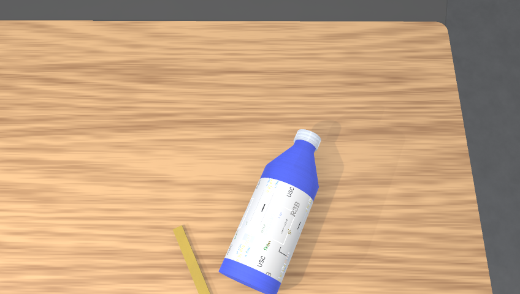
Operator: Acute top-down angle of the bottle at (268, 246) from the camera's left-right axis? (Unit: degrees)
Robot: 67
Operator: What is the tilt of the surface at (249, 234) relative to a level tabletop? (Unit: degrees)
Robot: 28
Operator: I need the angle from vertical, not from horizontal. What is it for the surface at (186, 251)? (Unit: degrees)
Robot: 90
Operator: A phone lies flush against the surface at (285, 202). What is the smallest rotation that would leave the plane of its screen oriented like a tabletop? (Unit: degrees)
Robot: 10
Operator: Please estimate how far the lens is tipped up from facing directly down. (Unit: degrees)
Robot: 21
